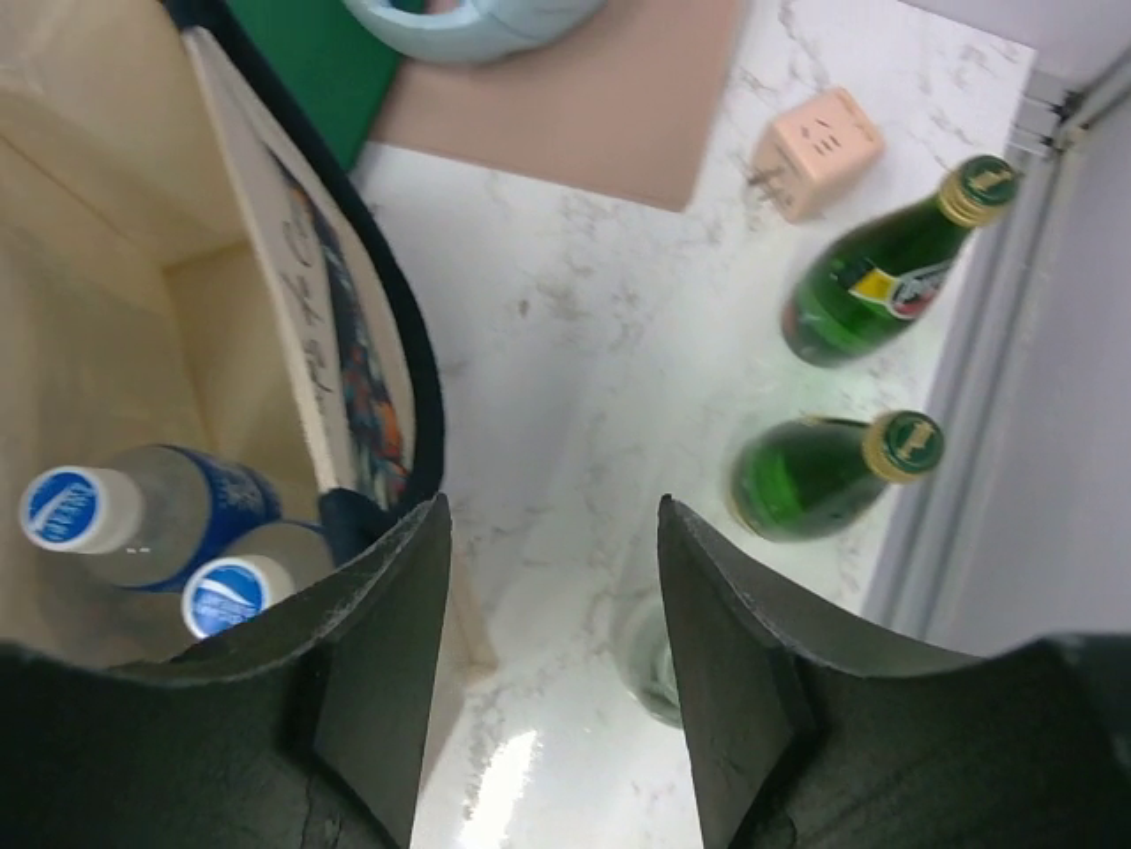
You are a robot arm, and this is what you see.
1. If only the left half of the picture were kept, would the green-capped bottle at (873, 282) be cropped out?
Yes.
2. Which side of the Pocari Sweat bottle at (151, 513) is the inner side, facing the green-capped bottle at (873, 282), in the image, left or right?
Right.
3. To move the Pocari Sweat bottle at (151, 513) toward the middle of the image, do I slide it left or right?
Right.
